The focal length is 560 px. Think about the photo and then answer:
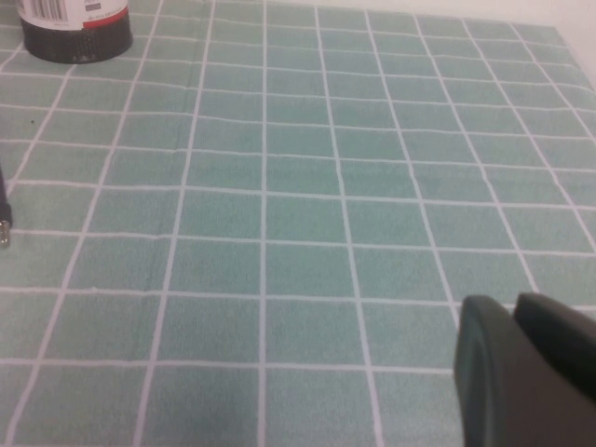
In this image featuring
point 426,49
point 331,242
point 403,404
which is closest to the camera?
point 403,404

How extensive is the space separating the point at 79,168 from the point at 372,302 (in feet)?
0.648

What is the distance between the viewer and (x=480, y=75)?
48.6 cm

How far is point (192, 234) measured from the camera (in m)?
0.316

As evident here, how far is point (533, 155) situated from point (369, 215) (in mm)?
145

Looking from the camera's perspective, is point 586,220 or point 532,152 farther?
point 532,152

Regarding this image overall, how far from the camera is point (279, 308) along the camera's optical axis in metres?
0.282

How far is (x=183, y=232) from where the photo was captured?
1.037ft

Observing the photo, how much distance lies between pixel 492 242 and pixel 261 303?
14.4 cm

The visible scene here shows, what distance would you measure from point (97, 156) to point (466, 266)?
234mm

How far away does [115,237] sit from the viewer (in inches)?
12.16

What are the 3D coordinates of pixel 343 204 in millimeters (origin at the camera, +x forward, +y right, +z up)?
(345, 29, 19)

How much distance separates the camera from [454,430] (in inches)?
9.53

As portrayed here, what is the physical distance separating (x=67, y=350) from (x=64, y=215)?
3.65 inches

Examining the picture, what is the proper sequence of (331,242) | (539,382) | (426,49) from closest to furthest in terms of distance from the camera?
(539,382)
(331,242)
(426,49)

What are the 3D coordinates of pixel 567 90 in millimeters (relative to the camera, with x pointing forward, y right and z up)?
(479, 228, 122)

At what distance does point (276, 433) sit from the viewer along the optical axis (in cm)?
23.4

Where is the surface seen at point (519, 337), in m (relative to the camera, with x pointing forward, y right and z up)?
(0.096, 0.038, -0.017)

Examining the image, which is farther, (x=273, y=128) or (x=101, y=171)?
(x=273, y=128)

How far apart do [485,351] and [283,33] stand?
1.513 ft

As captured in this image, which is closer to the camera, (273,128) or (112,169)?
(112,169)

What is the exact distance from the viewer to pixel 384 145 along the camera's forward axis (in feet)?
1.298

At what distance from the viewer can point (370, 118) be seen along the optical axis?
1.381 ft
